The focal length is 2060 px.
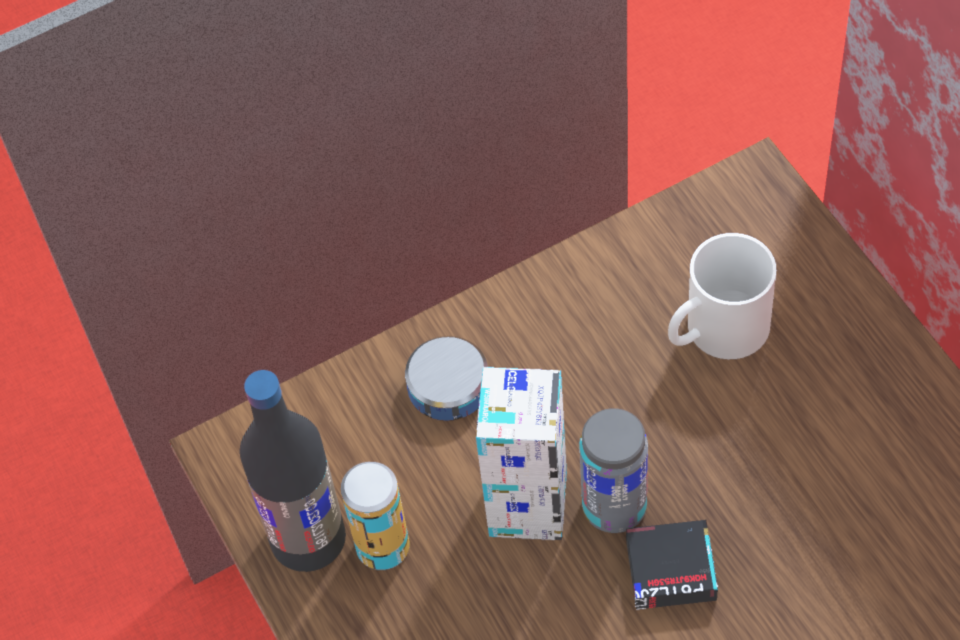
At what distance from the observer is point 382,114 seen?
242.3cm

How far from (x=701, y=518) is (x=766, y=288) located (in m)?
0.236

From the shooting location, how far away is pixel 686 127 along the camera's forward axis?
344.5cm

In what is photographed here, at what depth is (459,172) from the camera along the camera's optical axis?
102.19 inches

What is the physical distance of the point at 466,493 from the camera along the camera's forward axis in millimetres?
2060

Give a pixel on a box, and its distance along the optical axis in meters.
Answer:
(522,452), 1.876 meters

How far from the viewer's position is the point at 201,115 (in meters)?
2.258

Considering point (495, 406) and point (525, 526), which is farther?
point (525, 526)

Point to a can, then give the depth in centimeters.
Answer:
(375, 515), 191.7 centimeters

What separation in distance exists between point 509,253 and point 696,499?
2.715 feet

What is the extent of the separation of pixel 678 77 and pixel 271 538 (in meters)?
1.724

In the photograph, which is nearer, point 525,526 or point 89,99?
point 525,526

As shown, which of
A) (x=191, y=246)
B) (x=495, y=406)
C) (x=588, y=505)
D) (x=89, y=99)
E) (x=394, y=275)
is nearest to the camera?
(x=495, y=406)

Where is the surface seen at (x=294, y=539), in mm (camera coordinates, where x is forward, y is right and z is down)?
(1964, -177, 209)

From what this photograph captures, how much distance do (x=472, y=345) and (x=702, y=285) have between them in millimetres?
248

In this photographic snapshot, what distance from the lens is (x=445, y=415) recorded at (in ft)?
6.859

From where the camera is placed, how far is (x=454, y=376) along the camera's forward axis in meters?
2.091

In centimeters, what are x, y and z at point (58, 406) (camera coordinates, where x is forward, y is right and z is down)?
(323.5, -66.2, 13.6)

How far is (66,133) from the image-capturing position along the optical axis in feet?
7.116
